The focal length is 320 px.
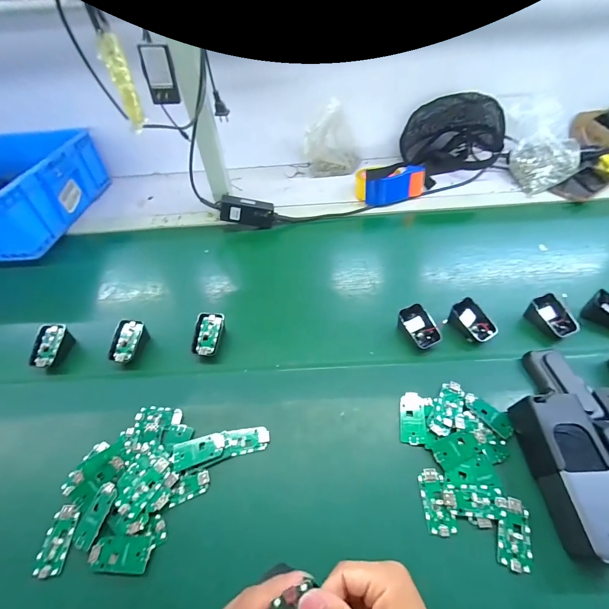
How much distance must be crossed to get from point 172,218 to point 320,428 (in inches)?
24.84

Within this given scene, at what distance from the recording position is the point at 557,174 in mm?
747

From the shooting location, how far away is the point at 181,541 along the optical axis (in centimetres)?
35.7

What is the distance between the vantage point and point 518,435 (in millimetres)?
396

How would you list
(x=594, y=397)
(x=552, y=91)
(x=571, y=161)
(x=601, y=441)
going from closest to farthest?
(x=601, y=441)
(x=594, y=397)
(x=571, y=161)
(x=552, y=91)

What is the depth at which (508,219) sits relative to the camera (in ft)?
2.721

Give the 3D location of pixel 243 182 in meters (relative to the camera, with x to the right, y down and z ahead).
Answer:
(-0.172, -0.344, 0.898)

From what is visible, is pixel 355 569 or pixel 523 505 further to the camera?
pixel 523 505

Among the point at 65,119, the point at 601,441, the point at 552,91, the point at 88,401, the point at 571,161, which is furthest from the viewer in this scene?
the point at 552,91

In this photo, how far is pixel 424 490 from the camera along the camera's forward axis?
370 millimetres

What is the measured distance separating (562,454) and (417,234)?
0.610m

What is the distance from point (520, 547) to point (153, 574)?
386mm

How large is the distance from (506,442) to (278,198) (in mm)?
678

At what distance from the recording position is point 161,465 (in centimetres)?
39.3

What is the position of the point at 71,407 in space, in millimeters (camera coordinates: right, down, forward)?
(-454, 200, 622)

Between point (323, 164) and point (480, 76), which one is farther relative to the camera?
point (480, 76)

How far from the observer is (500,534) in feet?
1.117

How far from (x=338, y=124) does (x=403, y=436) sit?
2.450 ft

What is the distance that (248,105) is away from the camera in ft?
3.133

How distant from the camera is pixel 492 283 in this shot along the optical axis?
584 millimetres

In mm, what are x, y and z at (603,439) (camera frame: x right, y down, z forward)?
(325, 147, 347)

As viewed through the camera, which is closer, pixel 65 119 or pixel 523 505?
pixel 523 505

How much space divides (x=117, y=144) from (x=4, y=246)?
0.430 metres
